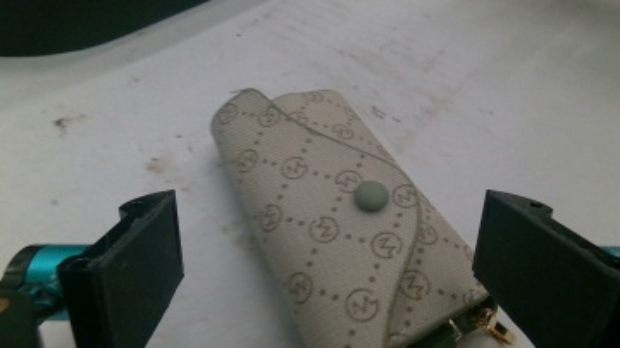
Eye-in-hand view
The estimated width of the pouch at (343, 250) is 5.2 centimetres.
